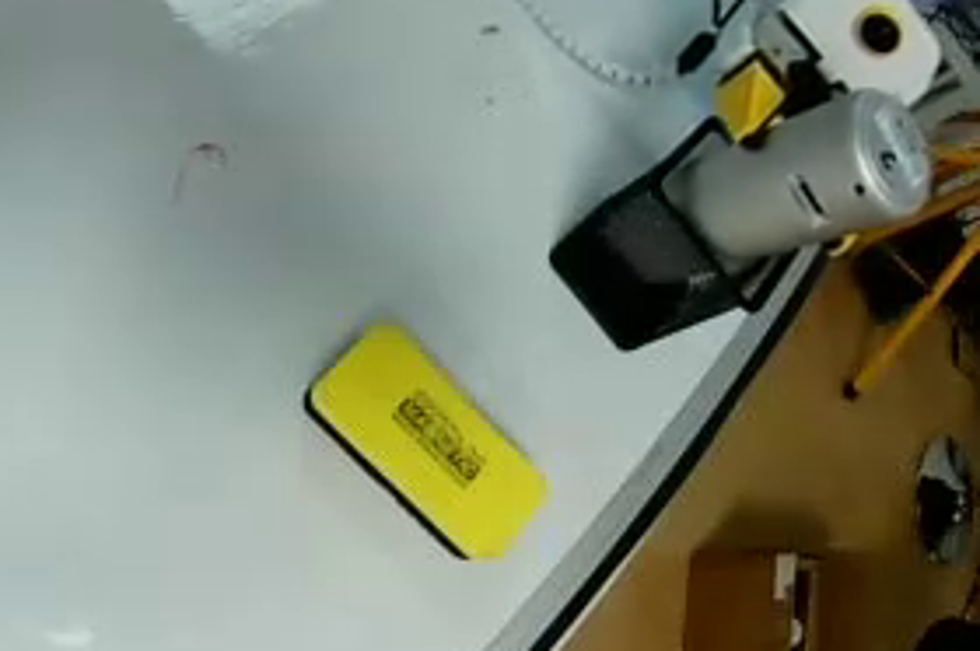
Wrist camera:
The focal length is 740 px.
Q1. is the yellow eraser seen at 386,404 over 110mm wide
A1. No.

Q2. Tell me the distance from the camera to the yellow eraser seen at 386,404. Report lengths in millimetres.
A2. The depth is 313mm.

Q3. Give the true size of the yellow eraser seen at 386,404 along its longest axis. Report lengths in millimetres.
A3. Somewhere around 107mm.

